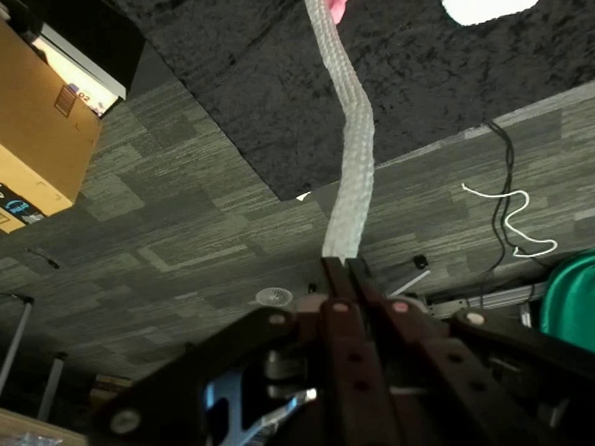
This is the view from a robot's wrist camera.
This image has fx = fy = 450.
Operator: closer one? the surface at <349, 380> / the surface at <267, 267>
Robot: the surface at <349, 380>
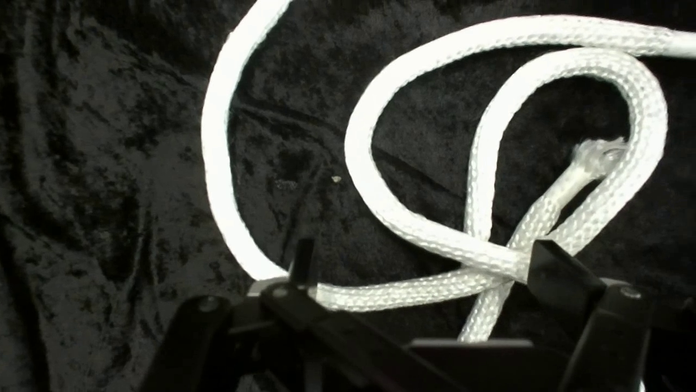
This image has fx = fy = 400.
Operator: closer one? the surface at <672, 64> / the surface at <256, 350>
Robot: the surface at <256, 350>
